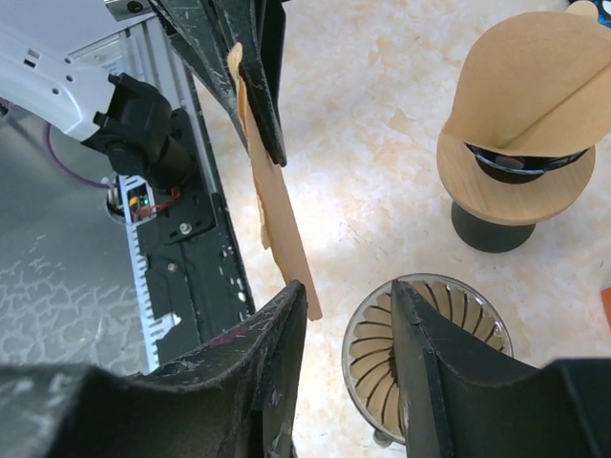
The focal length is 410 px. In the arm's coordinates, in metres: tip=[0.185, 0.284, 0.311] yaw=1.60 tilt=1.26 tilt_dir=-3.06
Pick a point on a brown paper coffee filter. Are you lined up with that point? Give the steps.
Brown paper coffee filter: at (547, 78)
Going straight down, the gripper lands at: (399, 362)
Error right in the picture ≈ 0.118 m
Error up in the picture ≈ 0.164 m
Picture right, in the arm's axes = (cos(yaw), sin(yaw)) = (cos(1.60), sin(1.60)) = (-0.029, 1.000)
Picture up, in the arm's axes = (-sin(yaw), cos(yaw)) = (-1.000, -0.029)
Move = error right * picture right + error up * picture up = 0.118 * (-0.029, 1.000) + 0.164 * (-1.000, -0.029) = (-0.167, 0.113) m
Target = tip + move = (0.185, 0.284) + (-0.167, 0.113) = (0.018, 0.397) m
Length of the move = sqrt((-0.167)^2 + 0.113^2) = 0.202 m
Lined up (within 0.02 m)? 0.202 >= 0.02, so no
